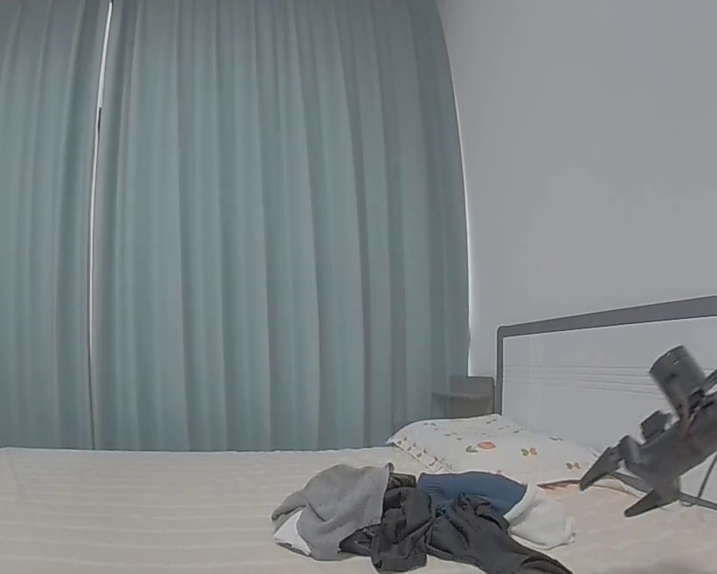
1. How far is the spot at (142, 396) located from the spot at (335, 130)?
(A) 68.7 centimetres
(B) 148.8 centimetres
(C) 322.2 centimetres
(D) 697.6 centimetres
B
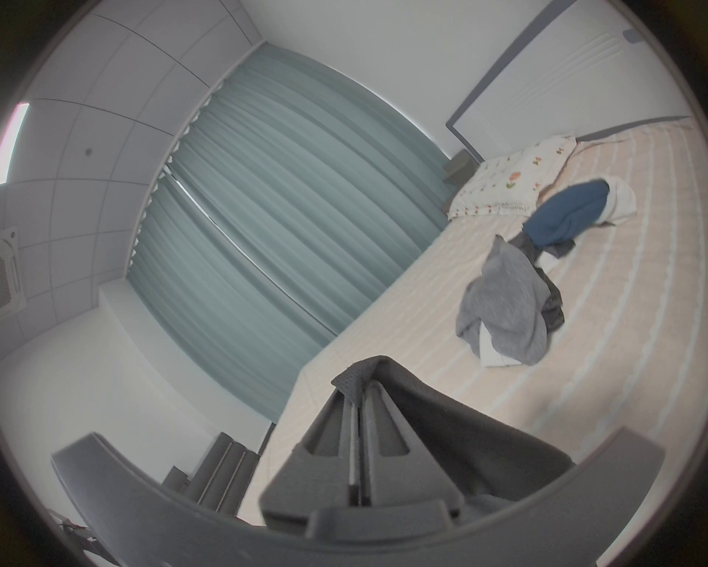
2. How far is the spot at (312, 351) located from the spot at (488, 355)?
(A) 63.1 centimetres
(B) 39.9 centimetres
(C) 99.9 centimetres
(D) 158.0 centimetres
D
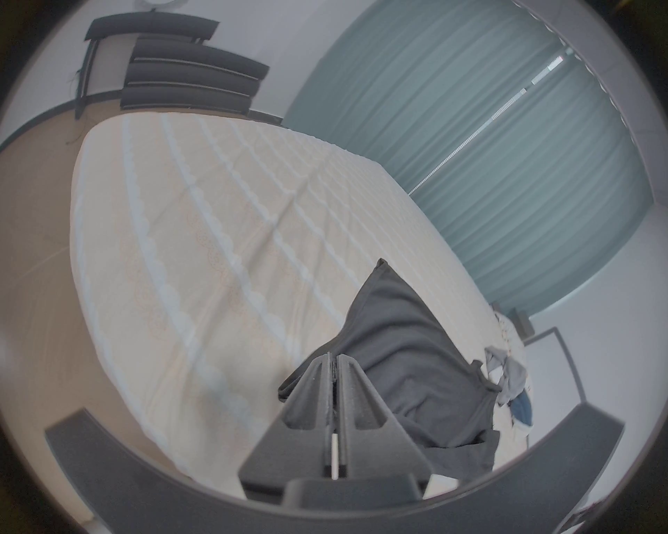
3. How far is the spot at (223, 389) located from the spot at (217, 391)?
0.5 centimetres
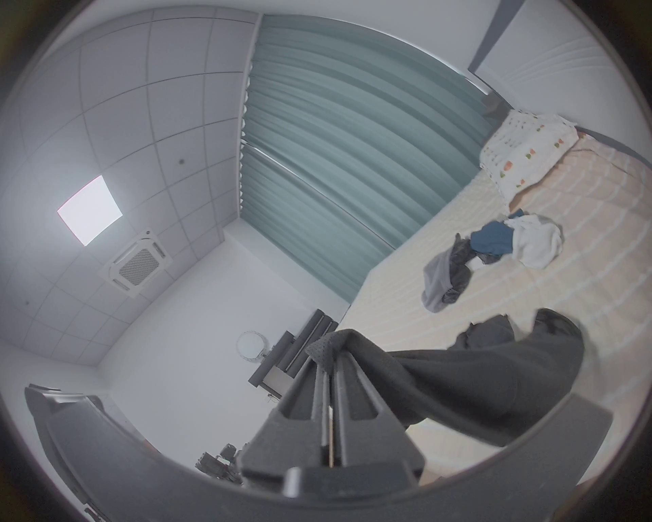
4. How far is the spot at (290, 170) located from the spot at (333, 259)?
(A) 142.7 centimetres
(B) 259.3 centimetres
A
